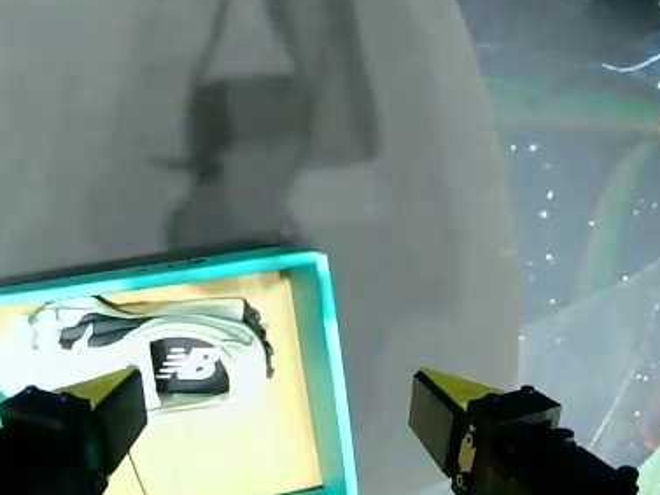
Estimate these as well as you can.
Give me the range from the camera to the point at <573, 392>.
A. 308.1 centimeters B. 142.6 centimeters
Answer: B
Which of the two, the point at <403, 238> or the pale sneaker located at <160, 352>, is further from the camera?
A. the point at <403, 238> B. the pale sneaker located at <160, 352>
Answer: A
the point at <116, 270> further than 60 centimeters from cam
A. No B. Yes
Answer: A
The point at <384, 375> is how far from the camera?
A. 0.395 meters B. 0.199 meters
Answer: A
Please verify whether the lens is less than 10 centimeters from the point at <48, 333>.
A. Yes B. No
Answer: B
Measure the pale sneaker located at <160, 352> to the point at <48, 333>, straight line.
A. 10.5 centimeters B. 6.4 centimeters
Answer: A
